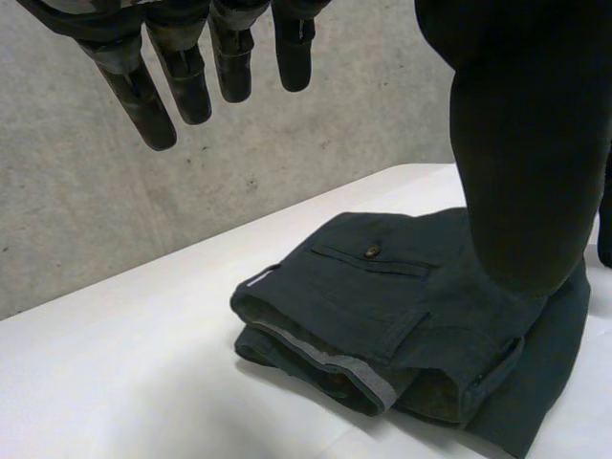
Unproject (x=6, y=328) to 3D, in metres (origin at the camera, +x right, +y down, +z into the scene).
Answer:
(-0.428, 0.137, 0.530)

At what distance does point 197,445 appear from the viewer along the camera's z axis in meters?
0.250

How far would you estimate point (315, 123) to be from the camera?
2.761ft

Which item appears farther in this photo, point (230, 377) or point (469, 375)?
point (230, 377)

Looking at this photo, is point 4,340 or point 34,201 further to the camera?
point 34,201

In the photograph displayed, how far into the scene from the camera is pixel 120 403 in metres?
0.310

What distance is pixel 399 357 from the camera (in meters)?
0.220

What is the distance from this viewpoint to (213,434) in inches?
10.08

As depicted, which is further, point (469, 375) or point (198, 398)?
point (198, 398)

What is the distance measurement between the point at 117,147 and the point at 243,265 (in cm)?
30.4

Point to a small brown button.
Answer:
[370,251]

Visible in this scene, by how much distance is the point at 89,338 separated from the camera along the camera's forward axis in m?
0.433

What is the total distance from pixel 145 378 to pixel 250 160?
20.16 inches

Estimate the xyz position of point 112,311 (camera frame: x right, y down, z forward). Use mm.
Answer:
(-259, 105, 497)

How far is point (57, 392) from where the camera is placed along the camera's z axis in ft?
1.131

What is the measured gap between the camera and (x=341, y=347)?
237 millimetres

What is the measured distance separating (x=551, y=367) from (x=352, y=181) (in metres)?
0.732

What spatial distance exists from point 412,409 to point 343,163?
28.74 inches
